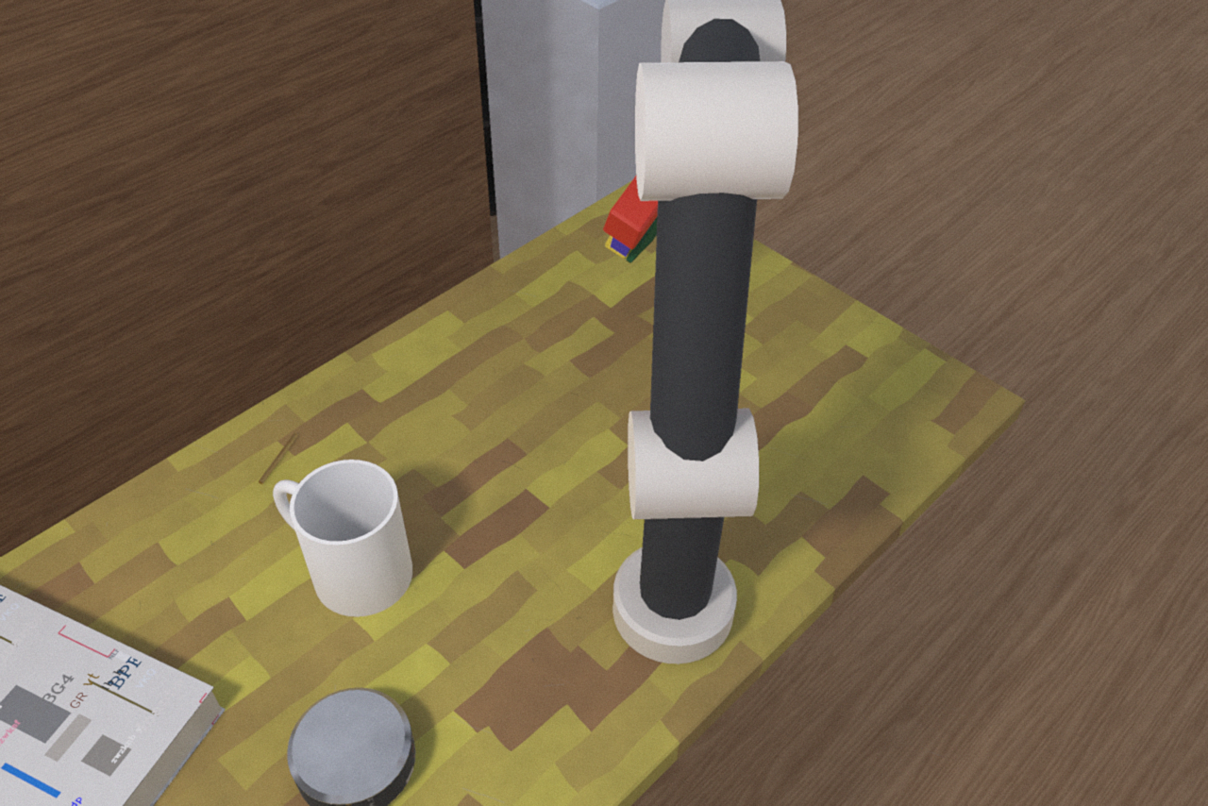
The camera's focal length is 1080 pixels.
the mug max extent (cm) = 12.3
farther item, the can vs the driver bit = driver bit
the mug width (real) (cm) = 7.7
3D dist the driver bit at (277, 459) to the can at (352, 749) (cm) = 30.6
